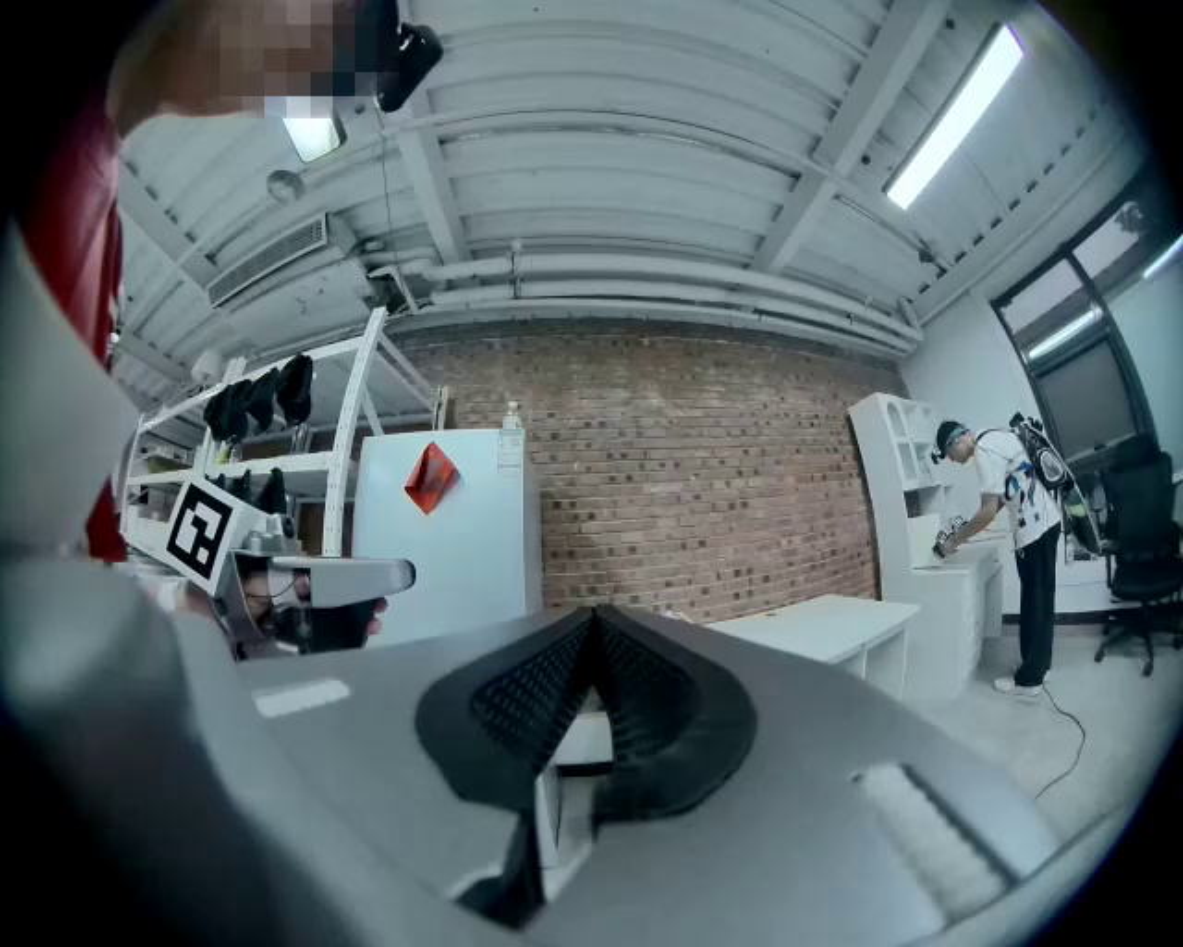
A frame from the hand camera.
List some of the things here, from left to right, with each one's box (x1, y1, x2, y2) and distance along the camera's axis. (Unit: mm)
white refrigerator: [351, 429, 542, 647]; 654 mm
red paper: [405, 442, 458, 514]; 690 mm

